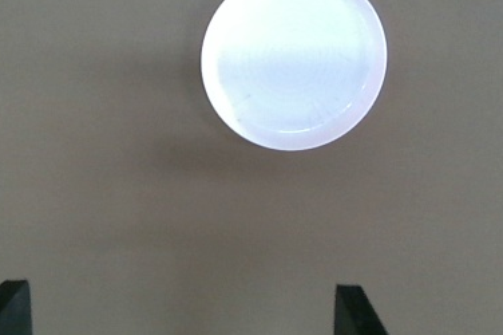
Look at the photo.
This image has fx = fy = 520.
[request] Is the plate @ <293, 55> sitting left or right of the fingertips?
[reply] Right
[request] How much reach is still needed along the approach axis to get level with the plate @ <293, 55>?
[reply] 0.371 m
[request] Report the plate @ <293, 55>'s offset above or below the gripper's aim line in the gripper frame.
[reply] 0.070 m up
